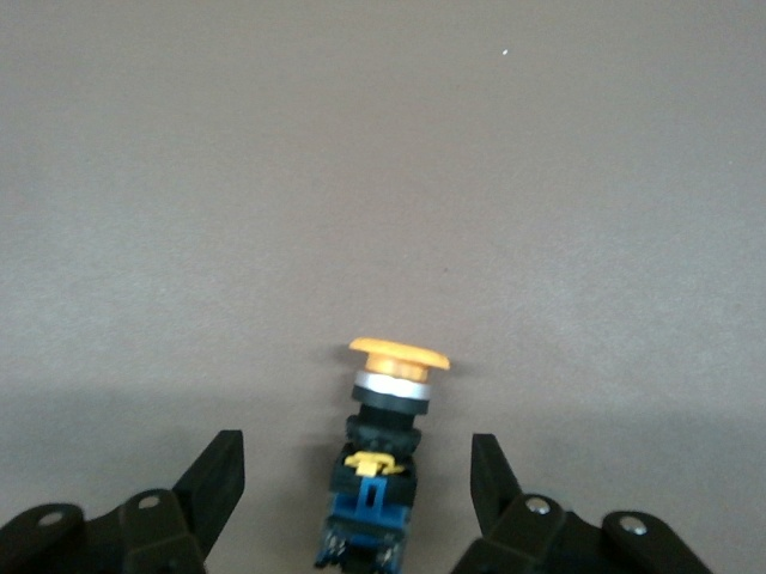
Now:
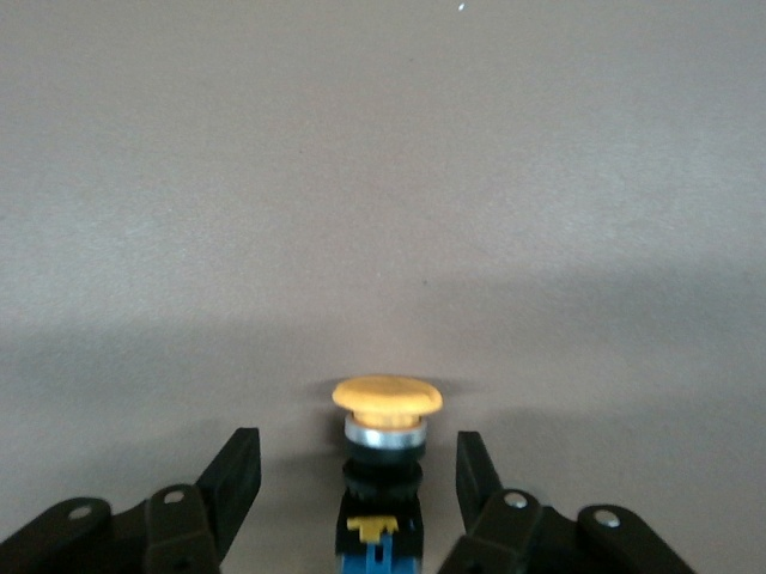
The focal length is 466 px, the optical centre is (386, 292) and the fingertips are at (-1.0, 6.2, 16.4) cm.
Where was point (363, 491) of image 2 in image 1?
[364, 435]
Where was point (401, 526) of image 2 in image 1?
[397, 468]
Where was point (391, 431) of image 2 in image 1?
[400, 379]
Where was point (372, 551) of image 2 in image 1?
[366, 489]
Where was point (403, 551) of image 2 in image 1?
[395, 499]
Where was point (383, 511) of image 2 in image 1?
[382, 452]
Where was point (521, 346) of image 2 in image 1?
[528, 340]
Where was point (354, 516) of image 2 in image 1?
[354, 453]
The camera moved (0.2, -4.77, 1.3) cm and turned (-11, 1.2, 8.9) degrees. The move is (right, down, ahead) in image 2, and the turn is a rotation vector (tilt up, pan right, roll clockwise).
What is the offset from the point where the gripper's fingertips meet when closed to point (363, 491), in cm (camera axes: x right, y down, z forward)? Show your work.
Match in image 1: (364, 435)
Lens distortion: small
Without the rotation = (364, 435) rotated by (11, -1.2, -8.9) degrees = (370, 344)
Parallax in y = 344 − 491 = -147 px
Pixels from centre = 344 − 292 = 52 px
Depth = (focal length × move down − pixels from centre × move ahead) / parallax = (466 × (-4.77) − 52 × 1.3) / (-147) = (-2222.82 − 67.6) / (-147) = -2290.42 / (-147) = 15.6 cm
Right of the camera = (x − centre x) × depth / focal length = (363 − 386) × 15.6 / 466 = -0.8 cm
Down from the camera = (y − centre y) × depth / focal length = (491 − 292) × 15.6 / 466 = 6.7 cm
Offset = (right, down, depth) − fingertips = (-0.8, 6.7, 15.6) − (-1.0, 6.2, 16.4) = (0.2, 0.5, -0.8) cm
Between the fingers? yes
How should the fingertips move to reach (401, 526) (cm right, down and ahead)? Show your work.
Match in image 1: (397, 468)
Lens distortion: small
Without the rotation = (397, 468) rotated by (11, -1.2, -8.9) degrees = (406, 369)
Parallax in y = 369 − 526 = -157 px
Pixels from centre = 369 − 292 = 77 px
Depth = (focal length × move down − pixels from centre × move ahead) / parallax = (466 × (-4.77) − 77 × 1.3) / (-157) = (-2222.82 − 100.1) / (-157) = -2322.92 / (-157) = 14.8 cm
Right of the camera = (x − centre x) × depth / focal length = (401 − 386) × 14.8 / 466 = 0.5 cm
Down from the camera = (y − centre y) × depth / focal length = (526 − 292) × 14.8 / 466 = 7.4 cm
Offset = (right, down, depth) − fingertips = (0.5, 7.4, 14.8) − (-1.0, 6.2, 16.4) = (1.5, 1.2, -1.6) cm
Between the fingers? maybe
